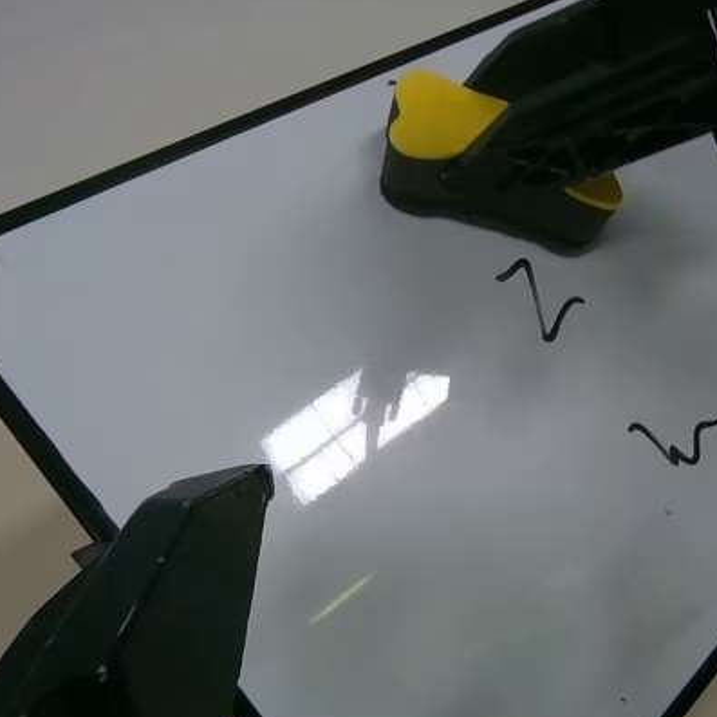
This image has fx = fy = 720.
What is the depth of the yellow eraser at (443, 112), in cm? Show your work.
Actual span ≈ 2.3 cm
Edges: (424, 160), (456, 83)
Span in pixels = sqrt((456 - 424)^2 + (160 - 83)^2) = 83 px
Distance from the camera = focal length * actual span / span in pixels = 720 * 2.3 / 83 = 20.0 cm
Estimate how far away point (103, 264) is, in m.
0.159
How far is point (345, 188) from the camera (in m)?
0.193
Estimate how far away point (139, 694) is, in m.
0.063
